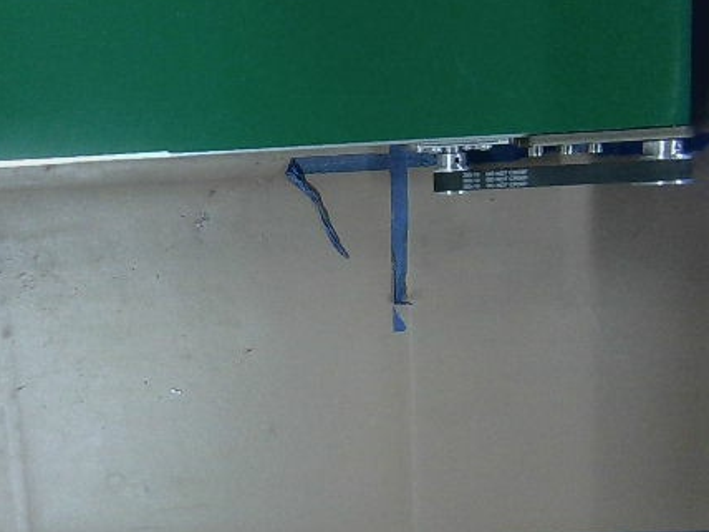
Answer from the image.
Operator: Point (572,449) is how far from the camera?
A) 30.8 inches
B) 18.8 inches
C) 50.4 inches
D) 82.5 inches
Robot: B
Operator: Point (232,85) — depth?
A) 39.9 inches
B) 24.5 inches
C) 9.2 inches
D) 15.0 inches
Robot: D
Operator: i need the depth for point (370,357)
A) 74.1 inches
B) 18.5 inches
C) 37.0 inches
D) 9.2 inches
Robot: B
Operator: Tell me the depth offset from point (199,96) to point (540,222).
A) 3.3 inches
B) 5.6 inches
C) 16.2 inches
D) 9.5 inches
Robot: A
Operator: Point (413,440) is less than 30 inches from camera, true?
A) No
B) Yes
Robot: B
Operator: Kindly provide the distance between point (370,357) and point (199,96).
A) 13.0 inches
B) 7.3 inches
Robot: B
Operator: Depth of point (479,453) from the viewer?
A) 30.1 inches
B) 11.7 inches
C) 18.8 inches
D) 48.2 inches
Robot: C
